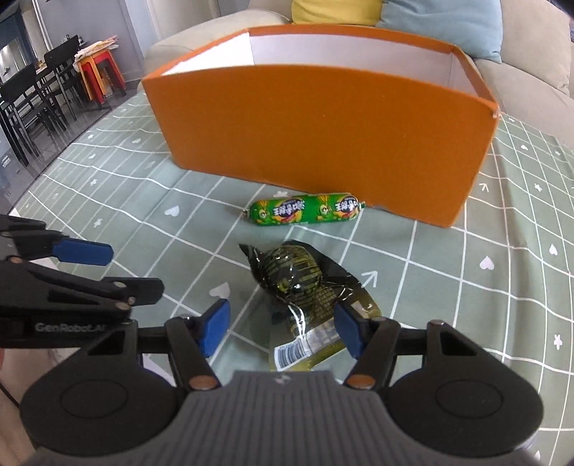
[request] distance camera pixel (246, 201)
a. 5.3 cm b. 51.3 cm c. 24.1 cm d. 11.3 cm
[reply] c
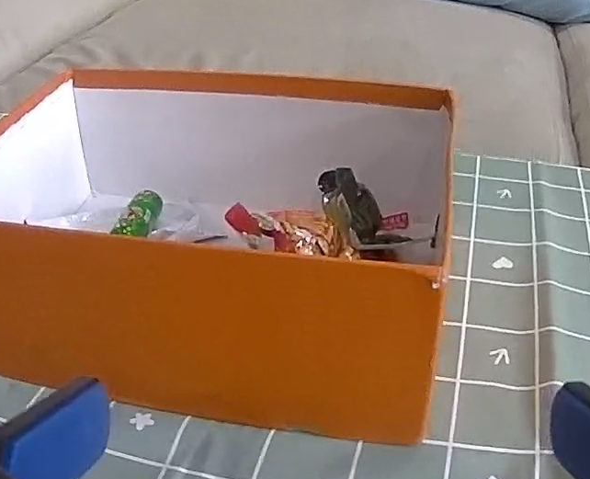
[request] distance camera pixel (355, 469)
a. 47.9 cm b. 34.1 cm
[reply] b
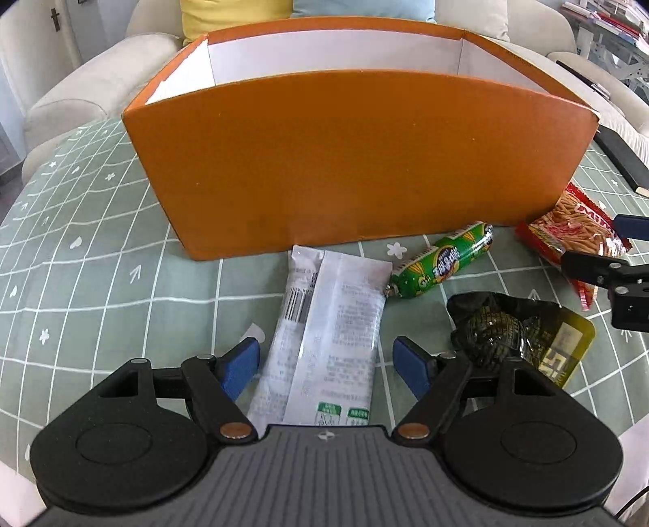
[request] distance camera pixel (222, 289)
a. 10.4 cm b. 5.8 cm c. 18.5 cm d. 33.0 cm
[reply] c
